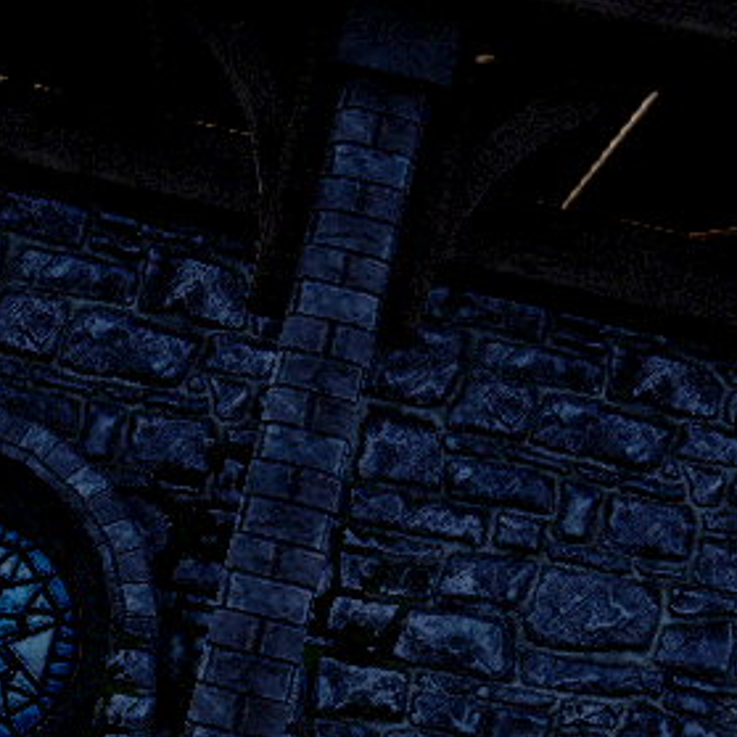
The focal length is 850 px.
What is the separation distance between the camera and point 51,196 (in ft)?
21.3

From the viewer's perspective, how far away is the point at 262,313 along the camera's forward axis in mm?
3781

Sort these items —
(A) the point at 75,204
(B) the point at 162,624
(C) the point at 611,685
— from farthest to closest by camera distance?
1. (A) the point at 75,204
2. (C) the point at 611,685
3. (B) the point at 162,624

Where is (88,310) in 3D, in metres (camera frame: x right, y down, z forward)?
(-2.10, -0.42, 6.27)

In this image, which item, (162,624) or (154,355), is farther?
(154,355)

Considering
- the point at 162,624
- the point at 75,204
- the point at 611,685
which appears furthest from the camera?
the point at 75,204

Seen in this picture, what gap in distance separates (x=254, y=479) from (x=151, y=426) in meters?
2.99

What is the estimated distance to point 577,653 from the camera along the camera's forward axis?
240 inches

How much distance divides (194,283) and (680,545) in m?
4.04

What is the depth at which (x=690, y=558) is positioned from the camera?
646 centimetres

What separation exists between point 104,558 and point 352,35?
361cm

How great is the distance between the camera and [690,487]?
21.7 ft

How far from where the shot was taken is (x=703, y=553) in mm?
6486

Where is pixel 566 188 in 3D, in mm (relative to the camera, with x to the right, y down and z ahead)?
(1187, -1060, 6041)

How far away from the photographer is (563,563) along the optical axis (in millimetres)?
6289

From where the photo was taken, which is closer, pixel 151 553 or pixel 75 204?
pixel 151 553

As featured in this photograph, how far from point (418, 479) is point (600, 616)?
1628 mm

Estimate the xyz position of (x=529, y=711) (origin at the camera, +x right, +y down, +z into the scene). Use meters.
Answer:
(1.14, 2.44, 5.91)

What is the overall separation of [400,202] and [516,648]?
142 inches

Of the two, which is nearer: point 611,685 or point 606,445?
point 611,685

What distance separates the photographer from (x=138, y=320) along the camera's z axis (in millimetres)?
6309

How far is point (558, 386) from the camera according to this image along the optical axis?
22.0ft

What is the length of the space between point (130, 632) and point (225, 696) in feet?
9.08
